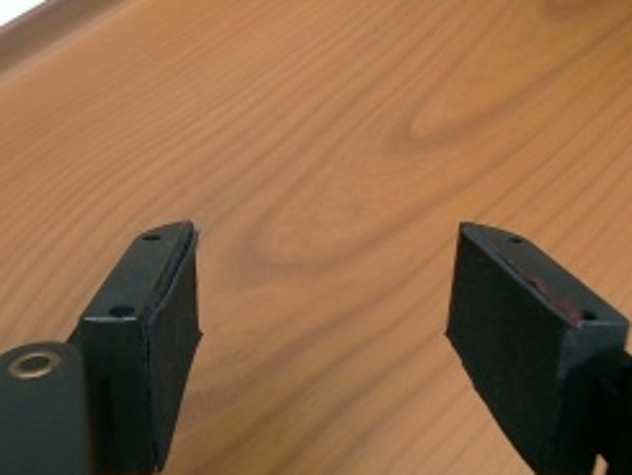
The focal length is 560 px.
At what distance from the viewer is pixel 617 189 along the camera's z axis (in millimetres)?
208

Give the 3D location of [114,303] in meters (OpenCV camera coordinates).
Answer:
(-0.027, 0.009, 0.074)

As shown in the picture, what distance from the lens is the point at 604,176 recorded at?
0.21 m

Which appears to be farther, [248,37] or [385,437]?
[248,37]

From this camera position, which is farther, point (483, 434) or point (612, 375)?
point (483, 434)

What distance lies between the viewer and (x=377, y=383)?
0.17 m

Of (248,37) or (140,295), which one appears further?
(248,37)

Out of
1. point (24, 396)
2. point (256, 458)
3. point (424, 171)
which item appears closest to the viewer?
point (24, 396)

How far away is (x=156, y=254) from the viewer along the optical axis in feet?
0.29

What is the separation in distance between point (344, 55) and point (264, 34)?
31 mm

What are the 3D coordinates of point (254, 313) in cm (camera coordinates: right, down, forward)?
(-1.9, 2.3, 16.7)

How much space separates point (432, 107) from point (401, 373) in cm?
9.9

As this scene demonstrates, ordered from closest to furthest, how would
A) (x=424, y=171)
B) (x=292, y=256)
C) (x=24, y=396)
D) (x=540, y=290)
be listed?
(x=24, y=396) < (x=540, y=290) < (x=292, y=256) < (x=424, y=171)

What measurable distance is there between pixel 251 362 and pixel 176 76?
0.11 m

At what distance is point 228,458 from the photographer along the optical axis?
149 mm

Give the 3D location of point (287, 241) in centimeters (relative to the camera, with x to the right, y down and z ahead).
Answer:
(-0.9, 0.1, 17.8)

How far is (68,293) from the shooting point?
0.16 metres

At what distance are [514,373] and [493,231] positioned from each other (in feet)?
0.08

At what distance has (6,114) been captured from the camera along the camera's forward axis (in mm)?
180

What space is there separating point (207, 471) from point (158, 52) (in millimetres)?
144

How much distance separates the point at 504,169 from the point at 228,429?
13.0 centimetres

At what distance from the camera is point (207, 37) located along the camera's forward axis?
0.681ft

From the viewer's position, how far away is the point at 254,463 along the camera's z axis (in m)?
0.15
